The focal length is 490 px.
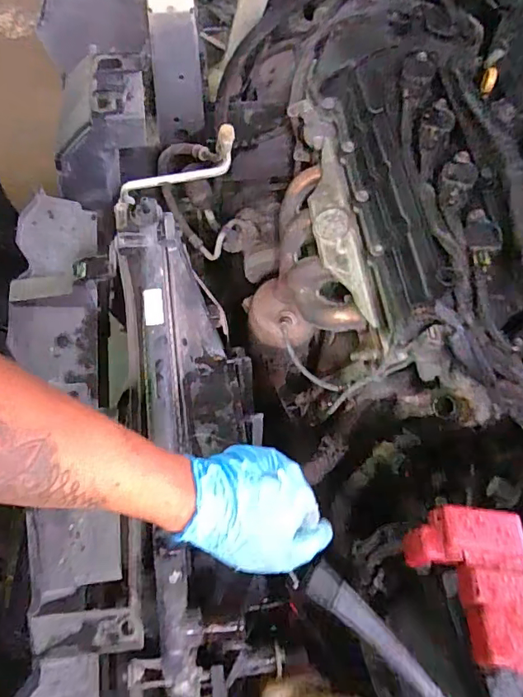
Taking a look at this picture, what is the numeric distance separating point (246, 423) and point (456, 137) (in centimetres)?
40.1

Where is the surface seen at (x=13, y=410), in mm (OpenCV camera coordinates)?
(-142, 35, 261)

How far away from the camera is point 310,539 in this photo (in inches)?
15.26

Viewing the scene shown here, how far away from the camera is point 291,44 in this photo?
0.86 meters

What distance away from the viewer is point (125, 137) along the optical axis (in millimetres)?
628

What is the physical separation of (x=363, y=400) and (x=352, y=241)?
0.695 ft

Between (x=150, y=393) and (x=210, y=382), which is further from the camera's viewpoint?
(x=210, y=382)

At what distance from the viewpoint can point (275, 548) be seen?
0.36m

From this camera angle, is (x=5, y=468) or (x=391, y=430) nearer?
(x=5, y=468)

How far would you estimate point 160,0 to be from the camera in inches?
25.05

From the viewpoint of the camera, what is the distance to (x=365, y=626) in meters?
0.31

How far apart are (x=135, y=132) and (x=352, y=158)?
285mm

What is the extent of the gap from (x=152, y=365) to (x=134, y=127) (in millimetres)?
324

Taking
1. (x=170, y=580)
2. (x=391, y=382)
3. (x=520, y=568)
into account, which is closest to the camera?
(x=520, y=568)

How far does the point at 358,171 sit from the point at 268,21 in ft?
1.04

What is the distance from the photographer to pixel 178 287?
58.7 cm

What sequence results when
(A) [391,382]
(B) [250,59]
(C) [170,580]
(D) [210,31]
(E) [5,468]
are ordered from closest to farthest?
(E) [5,468] < (C) [170,580] < (A) [391,382] < (D) [210,31] < (B) [250,59]

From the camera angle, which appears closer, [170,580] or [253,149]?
[170,580]

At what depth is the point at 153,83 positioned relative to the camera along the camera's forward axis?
2.469 feet

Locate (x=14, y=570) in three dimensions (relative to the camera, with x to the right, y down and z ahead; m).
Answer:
(-0.500, 0.443, 0.921)

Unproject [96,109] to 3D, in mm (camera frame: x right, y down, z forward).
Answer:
(-214, -305, 600)

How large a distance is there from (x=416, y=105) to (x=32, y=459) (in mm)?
582

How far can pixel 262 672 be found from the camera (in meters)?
0.46
